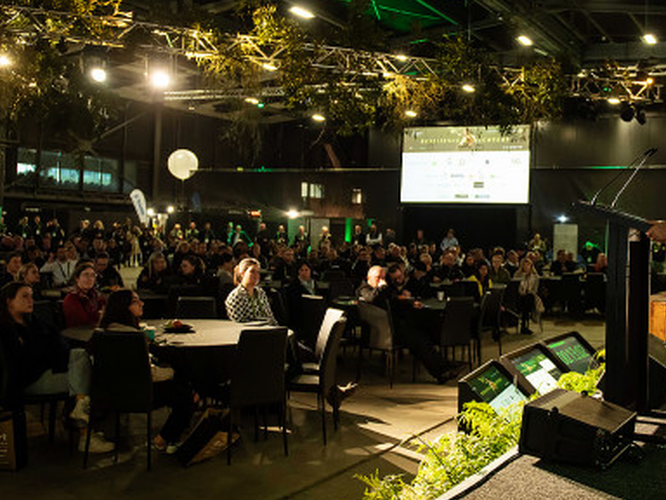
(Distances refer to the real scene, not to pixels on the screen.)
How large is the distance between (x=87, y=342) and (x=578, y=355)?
3.53 meters

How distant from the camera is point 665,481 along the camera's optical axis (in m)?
2.16

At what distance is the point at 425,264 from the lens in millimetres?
10556

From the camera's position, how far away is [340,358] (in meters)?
8.27

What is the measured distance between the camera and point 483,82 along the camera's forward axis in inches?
291

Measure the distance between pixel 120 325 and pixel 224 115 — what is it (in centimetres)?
1960

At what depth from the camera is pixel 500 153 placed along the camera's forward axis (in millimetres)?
15092

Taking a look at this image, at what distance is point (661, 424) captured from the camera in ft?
9.10

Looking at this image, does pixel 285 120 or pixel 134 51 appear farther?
pixel 285 120

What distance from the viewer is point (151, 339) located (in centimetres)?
480

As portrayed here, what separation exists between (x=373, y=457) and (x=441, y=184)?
11947mm

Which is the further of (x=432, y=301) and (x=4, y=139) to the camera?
(x=4, y=139)

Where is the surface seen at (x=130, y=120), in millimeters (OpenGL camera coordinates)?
(-7039, 4519, -23649)

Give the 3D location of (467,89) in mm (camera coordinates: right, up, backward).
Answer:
(1524, 1814, -7476)

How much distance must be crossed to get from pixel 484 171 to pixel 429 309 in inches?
341

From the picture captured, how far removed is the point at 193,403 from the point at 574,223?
15.8m

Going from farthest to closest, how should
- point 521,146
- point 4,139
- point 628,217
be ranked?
point 4,139 → point 521,146 → point 628,217

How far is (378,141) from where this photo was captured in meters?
21.7

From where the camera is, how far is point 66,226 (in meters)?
21.8

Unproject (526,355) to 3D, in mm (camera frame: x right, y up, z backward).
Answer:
(1210, -655, -4127)

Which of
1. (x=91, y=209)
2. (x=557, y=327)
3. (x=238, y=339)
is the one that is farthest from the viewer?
(x=91, y=209)

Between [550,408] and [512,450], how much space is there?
0.25m

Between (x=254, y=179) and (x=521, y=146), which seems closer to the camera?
(x=521, y=146)
